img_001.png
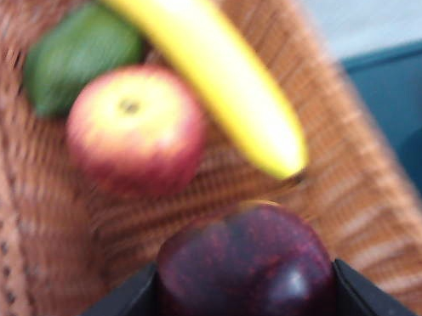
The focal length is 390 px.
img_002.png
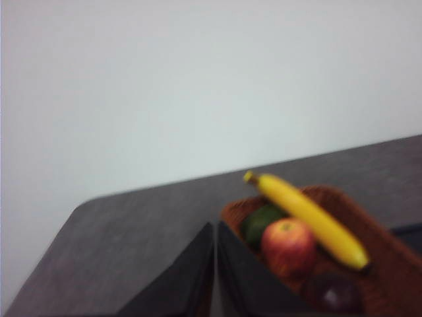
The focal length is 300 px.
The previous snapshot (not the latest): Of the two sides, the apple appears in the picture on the left.
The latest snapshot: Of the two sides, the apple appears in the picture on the right.
